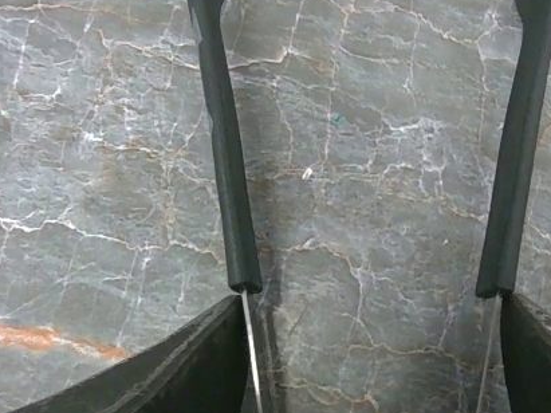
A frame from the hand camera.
Q1. How far is point (16, 244) away from point (195, 329), in cm? No need to be exact. Return JSON.
A1. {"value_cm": 7}

Q2. quick q: point (338, 91) farther from cam than point (132, 390)? Return JSON.
A2. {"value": true}

Q3. What depth does the camera see point (31, 150) at, in cm? No need to be exact. Return JSON.
A3. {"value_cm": 18}

